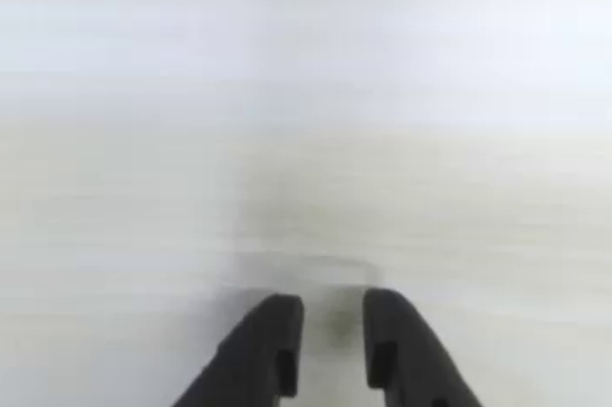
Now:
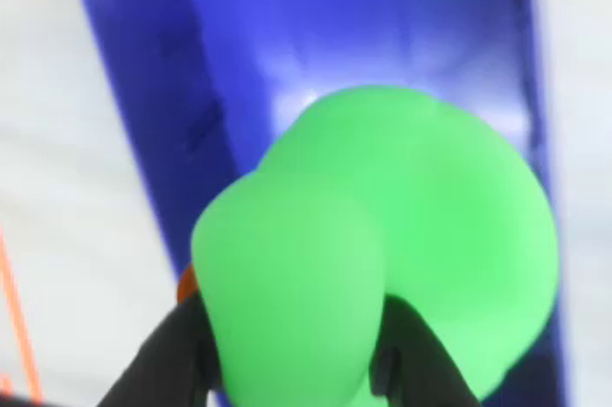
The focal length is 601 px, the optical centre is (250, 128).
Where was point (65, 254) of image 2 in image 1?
out of view
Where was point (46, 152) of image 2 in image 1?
out of view
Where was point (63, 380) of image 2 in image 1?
out of view
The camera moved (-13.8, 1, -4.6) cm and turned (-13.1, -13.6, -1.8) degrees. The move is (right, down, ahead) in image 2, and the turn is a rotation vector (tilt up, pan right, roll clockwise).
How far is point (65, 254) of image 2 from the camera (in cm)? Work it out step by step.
Match in image 1: out of view, so can't triangulate
Estimated depth ≈ 28.8 cm
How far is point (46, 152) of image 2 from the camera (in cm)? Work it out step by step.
Match in image 1: out of view, so can't triangulate
Estimated depth ≈ 26.8 cm
